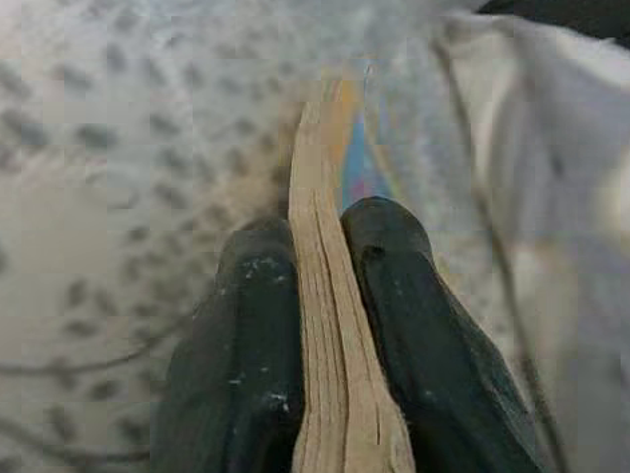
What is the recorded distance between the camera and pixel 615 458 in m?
0.247

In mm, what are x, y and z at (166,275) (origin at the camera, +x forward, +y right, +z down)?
(99, -27, 7)

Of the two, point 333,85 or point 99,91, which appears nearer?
point 99,91

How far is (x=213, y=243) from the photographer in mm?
111

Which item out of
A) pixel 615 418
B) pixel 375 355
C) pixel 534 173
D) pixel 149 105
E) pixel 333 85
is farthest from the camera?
pixel 534 173

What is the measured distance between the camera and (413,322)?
0.219ft

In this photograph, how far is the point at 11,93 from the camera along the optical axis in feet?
0.285

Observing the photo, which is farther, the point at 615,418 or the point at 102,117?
the point at 615,418

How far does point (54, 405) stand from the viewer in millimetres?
76

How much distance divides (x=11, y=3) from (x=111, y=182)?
1.48 inches

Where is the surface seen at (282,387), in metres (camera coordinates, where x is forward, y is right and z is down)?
(0.060, -0.004, 0.016)

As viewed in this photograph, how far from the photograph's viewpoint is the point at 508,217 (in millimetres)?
320

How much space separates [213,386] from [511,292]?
270 mm

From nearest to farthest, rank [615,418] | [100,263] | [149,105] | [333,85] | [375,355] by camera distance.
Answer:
1. [375,355]
2. [100,263]
3. [149,105]
4. [333,85]
5. [615,418]

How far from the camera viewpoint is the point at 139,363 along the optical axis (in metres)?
0.088

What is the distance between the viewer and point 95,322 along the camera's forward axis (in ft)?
0.278

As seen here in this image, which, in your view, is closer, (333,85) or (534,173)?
(333,85)

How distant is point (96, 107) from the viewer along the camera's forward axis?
9.9 cm

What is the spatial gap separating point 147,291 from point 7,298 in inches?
0.93

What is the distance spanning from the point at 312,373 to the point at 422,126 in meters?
0.249

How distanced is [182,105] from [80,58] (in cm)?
2.5

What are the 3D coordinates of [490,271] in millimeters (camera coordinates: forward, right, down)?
(296, 92, 18)

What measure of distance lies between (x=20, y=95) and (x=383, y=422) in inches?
3.03
